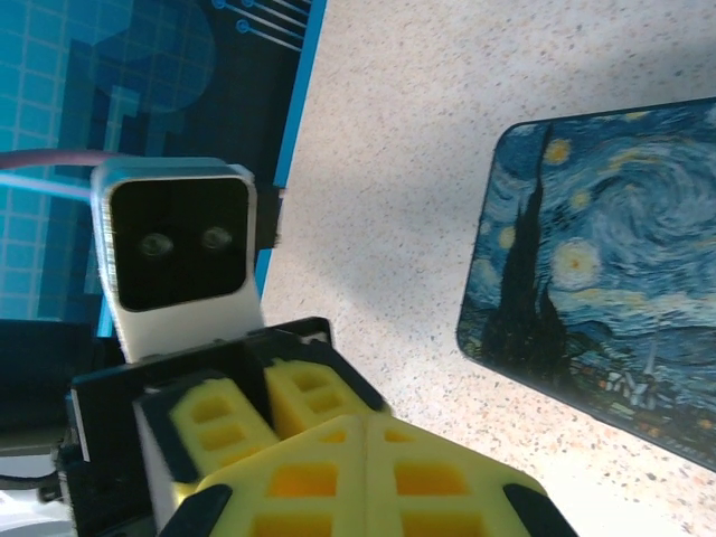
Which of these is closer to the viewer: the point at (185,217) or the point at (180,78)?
The point at (185,217)
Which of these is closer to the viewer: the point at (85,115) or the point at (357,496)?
The point at (357,496)
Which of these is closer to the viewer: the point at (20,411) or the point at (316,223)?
The point at (20,411)
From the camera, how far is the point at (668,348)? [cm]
Approximately 16.0 cm
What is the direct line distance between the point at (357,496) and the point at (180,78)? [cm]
Approximately 69.1 cm
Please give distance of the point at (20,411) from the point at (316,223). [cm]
Approximately 41.7 cm
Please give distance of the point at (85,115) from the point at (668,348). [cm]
Approximately 68.1 cm
